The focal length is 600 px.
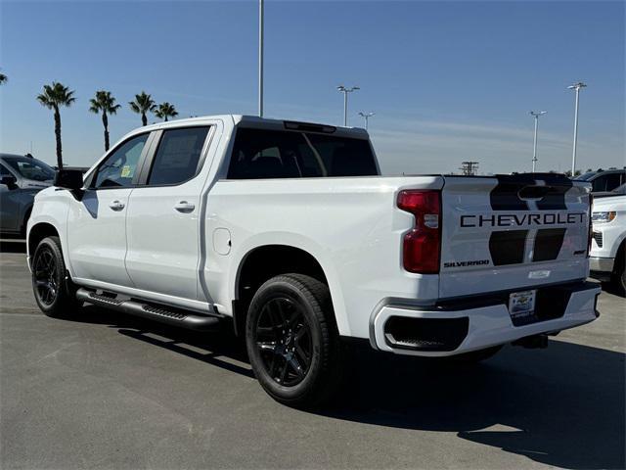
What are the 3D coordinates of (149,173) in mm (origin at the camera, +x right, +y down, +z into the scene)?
(-1401, -523, 5090)

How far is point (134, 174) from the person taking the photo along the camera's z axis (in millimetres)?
5242

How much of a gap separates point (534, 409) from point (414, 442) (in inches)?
41.8

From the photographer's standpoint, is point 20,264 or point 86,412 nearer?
point 86,412

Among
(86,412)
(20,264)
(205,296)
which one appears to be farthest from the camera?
(20,264)

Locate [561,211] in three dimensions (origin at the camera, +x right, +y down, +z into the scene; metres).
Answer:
(1.63, -0.16, 3.90)

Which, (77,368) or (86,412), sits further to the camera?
(77,368)

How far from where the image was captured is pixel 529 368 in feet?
16.1

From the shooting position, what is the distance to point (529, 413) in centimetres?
393

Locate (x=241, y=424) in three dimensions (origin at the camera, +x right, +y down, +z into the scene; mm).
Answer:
(-439, 1155, 3631)

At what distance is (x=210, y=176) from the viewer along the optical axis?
445 cm

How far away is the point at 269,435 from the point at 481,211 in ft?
5.84

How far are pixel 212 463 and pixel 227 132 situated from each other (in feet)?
8.02

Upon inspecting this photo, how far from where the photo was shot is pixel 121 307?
16.8ft

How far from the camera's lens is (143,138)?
534cm

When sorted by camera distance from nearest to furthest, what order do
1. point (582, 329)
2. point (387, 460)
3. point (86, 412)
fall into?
1. point (387, 460)
2. point (86, 412)
3. point (582, 329)

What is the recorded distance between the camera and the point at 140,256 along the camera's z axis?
495 centimetres

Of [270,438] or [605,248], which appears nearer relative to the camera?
[270,438]

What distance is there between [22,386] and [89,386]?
47 centimetres

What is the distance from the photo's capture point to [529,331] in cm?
358

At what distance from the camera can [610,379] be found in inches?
185

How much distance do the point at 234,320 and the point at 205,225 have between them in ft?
2.36

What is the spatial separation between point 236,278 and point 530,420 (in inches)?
84.6
